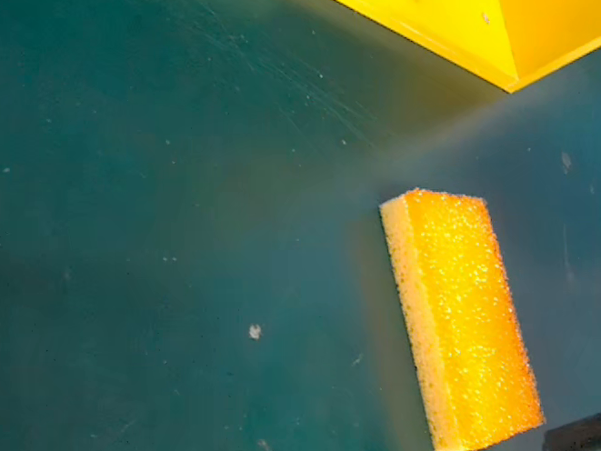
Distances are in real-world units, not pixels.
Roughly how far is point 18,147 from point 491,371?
0.22 meters

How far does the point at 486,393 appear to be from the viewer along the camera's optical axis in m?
0.28

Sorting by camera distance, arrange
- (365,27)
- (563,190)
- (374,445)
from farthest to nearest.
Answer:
(563,190), (365,27), (374,445)

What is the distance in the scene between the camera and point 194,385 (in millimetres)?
198

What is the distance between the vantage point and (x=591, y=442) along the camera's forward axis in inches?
11.40

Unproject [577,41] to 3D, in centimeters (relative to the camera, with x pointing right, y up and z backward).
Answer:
(17.4, 10.8, -42.6)

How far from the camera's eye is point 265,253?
0.24 metres

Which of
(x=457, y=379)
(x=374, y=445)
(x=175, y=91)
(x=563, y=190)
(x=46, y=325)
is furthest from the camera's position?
(x=563, y=190)

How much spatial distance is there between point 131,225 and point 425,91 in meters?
0.23

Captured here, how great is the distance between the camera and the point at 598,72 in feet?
2.10

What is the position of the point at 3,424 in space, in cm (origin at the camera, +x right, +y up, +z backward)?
(-8.0, -5.0, -15.2)

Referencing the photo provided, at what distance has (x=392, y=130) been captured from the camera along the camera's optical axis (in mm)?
334

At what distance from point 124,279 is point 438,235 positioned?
16.0cm

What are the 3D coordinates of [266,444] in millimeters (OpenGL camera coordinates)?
(-13, -73, -213)

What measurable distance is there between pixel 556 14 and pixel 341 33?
187 millimetres

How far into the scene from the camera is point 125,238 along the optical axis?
0.20 m

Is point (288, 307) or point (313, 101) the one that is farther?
point (313, 101)

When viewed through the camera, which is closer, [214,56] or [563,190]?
[214,56]

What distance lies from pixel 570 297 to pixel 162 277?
329 millimetres

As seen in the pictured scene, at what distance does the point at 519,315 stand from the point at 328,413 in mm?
181

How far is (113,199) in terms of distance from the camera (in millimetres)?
197

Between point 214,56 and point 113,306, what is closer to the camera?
point 113,306

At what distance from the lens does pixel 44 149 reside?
0.18 metres
